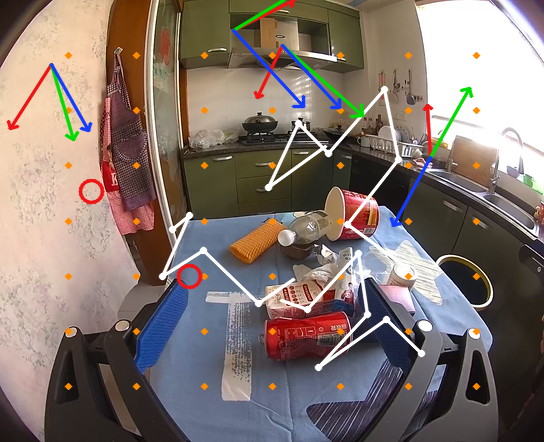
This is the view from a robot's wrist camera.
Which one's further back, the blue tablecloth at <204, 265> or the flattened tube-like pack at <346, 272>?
the blue tablecloth
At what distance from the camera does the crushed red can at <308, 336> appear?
223 mm
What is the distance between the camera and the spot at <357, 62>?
1489 mm
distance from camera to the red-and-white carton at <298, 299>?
315 mm
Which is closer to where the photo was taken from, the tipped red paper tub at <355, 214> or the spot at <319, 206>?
the tipped red paper tub at <355, 214>
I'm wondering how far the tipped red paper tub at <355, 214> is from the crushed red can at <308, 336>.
311 mm
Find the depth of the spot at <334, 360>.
243 mm
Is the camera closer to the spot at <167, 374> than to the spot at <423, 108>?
yep
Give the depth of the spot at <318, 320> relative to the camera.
239 mm
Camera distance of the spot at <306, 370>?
235 mm
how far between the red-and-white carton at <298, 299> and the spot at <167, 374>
237 mm
